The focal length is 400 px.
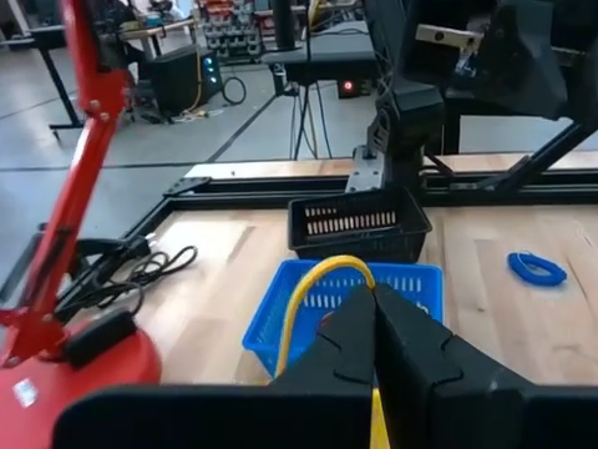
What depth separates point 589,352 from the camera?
31.8cm

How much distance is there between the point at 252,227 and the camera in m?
0.584

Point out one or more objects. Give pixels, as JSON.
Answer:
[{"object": "yellow rubber band", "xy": [305, 286]}, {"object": "blue ring", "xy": [538, 267]}]

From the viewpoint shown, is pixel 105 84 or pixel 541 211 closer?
pixel 105 84

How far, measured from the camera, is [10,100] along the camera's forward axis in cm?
538.5

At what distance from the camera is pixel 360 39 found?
101.0cm

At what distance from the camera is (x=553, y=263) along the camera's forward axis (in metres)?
0.404

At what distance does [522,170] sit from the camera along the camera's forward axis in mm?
508

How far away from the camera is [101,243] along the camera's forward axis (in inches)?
21.16

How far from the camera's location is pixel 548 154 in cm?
48.8

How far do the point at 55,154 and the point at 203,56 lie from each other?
2221mm

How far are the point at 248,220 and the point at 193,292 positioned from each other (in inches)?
6.29

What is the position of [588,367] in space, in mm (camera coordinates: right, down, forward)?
(238, 117, 307)

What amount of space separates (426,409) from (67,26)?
409 mm

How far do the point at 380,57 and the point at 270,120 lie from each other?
378.1 centimetres

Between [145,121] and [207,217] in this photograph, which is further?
[145,121]

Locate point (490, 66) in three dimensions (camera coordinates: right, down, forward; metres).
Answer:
(0.117, -0.096, 0.237)

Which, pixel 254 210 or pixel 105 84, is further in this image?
pixel 254 210
